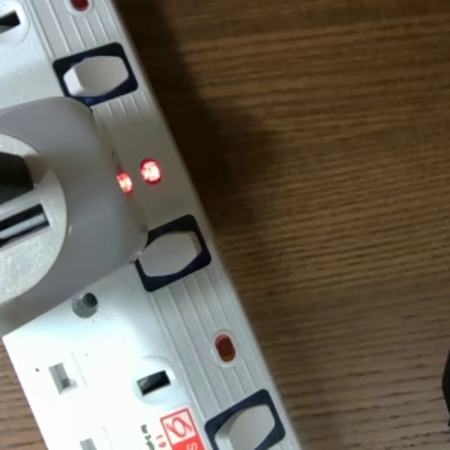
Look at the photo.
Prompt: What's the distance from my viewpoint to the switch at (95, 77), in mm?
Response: 138

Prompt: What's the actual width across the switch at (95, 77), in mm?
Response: 11

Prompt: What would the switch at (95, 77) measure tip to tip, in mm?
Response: 18

